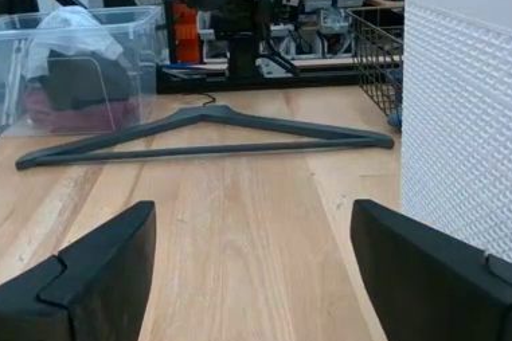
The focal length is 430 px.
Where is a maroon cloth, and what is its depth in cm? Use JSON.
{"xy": [102, 118], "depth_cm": 60.5}
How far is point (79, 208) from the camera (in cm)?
43.8
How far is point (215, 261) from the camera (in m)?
0.352
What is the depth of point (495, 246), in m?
0.171
